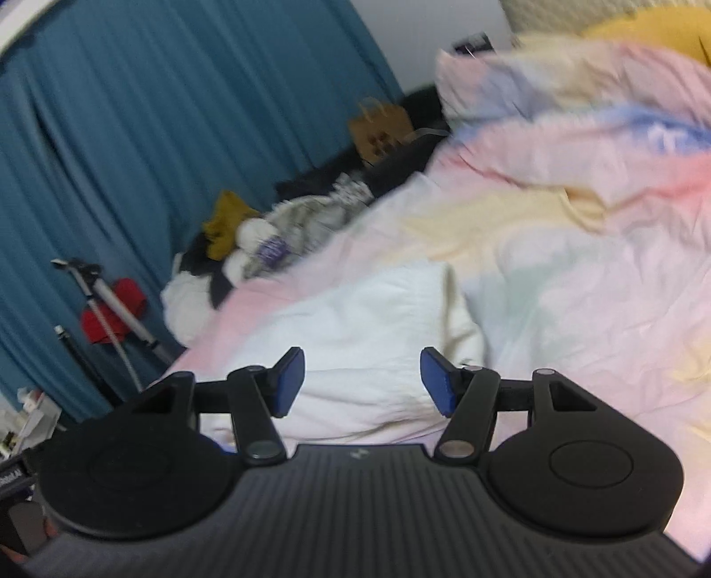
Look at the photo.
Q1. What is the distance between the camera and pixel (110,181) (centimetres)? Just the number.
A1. 114.8

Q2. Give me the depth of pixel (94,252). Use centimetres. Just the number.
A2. 119.6

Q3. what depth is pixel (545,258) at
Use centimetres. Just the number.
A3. 35.1

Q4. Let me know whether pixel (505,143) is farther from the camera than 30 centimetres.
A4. Yes.

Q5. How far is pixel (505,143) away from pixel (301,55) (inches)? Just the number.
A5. 57.5

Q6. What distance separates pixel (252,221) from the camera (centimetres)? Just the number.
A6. 114.6

